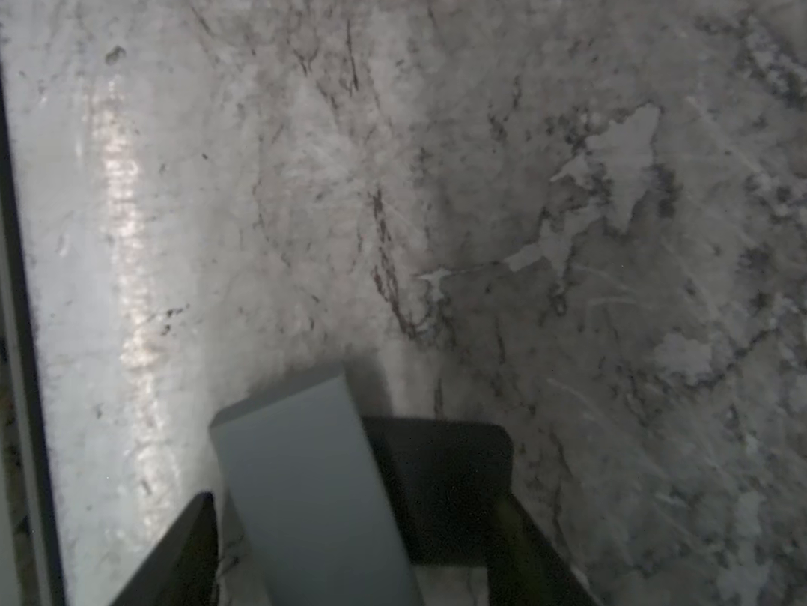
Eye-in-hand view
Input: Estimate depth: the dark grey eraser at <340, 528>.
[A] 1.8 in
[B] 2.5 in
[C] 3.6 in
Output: [C]
